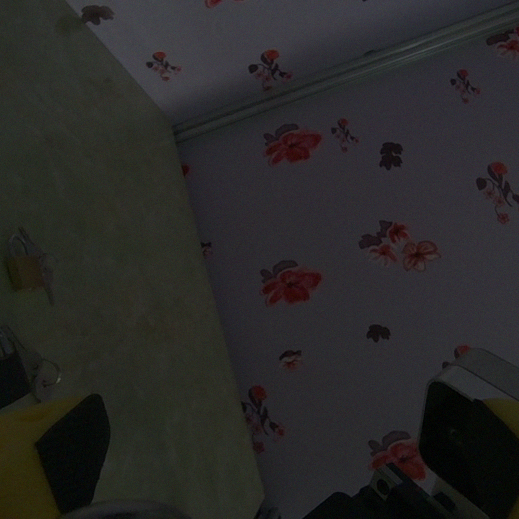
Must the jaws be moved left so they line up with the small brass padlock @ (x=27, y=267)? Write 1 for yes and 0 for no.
1
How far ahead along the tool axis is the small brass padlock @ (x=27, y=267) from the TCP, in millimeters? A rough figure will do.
193 millimetres
